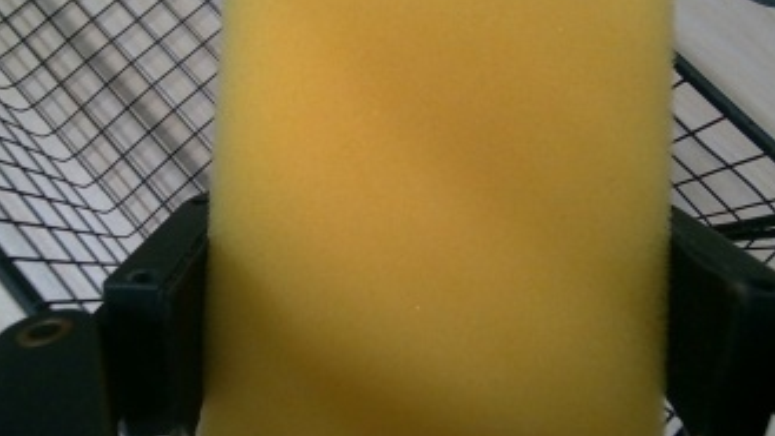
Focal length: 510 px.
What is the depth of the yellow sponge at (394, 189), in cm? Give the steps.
Actual size: about 6.5 cm
Endpoints: (214, 185), (668, 196)
Apparent size = sqrt((668 - 214)^2 + (196 - 185)^2) = 454 px
Distance = focal length * actual size / apparent size = 510 * 6.5 / 454 = 7.3 cm
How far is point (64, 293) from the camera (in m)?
0.187
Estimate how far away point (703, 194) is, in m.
0.194
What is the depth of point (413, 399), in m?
0.071
